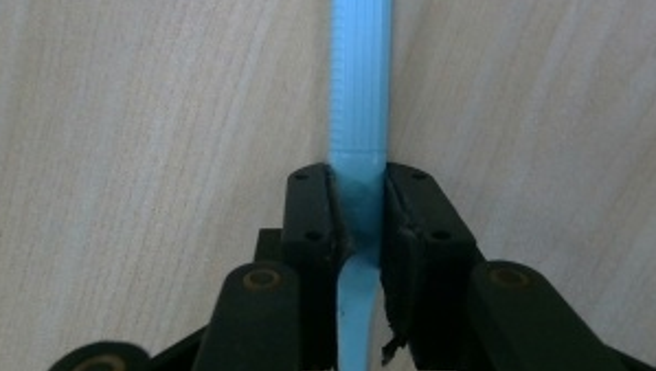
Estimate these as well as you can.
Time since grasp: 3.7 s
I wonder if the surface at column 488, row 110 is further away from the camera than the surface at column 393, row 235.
Yes.
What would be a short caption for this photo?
Robot gripper holding a long, narrow object
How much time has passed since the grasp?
3.7 seconds have passed since the grasp.
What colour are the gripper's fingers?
The gripper's fingers are black.
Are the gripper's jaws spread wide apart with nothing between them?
No, the jaws are closed around an object.
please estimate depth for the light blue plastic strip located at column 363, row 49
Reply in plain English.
Roughly 8.6 centimeters.
